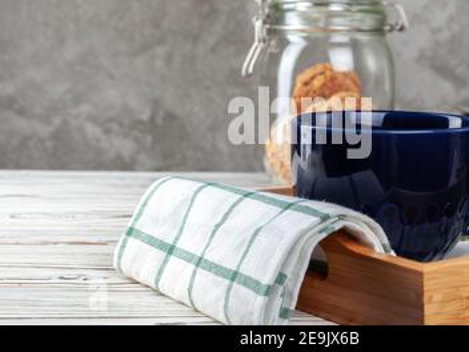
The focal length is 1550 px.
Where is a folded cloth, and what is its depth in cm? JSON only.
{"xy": [232, 246], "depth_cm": 82.7}
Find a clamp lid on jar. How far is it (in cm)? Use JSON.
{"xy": [321, 16], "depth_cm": 122.8}
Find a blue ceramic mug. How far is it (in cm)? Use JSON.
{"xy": [409, 172], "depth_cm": 83.6}
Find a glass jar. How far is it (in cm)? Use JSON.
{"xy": [320, 58], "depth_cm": 123.7}
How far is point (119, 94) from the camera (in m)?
1.64
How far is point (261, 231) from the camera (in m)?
0.82
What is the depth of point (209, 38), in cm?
162.7
